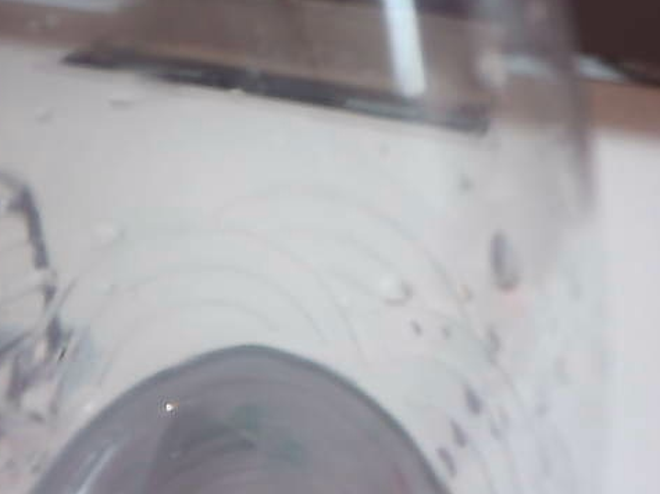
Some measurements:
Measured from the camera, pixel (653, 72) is 20 in away.
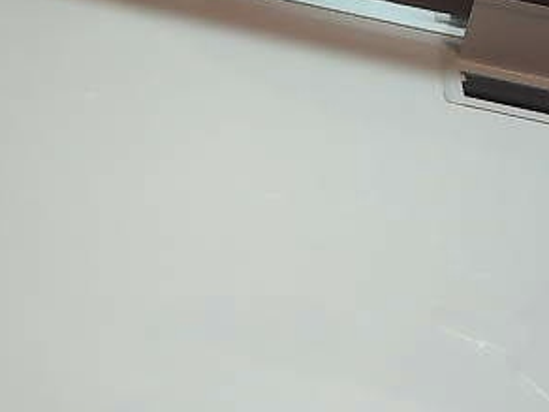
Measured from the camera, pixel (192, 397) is 13 in away.
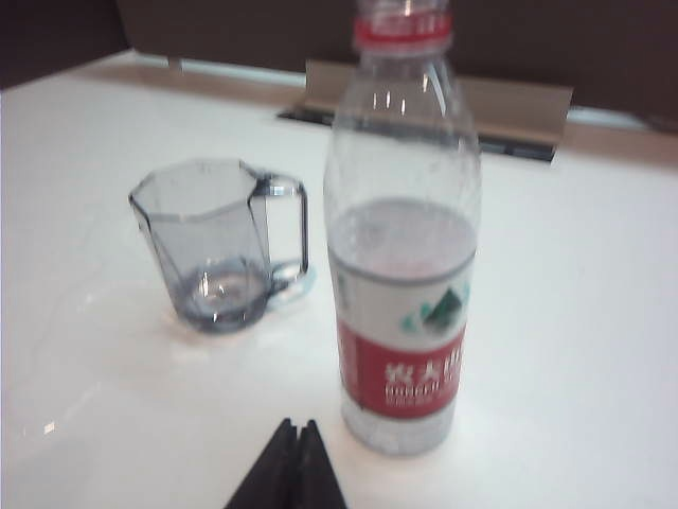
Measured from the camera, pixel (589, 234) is 17 in away.
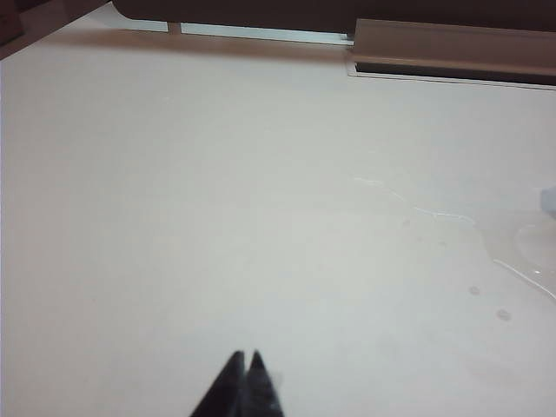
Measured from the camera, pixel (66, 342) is 9 in away.
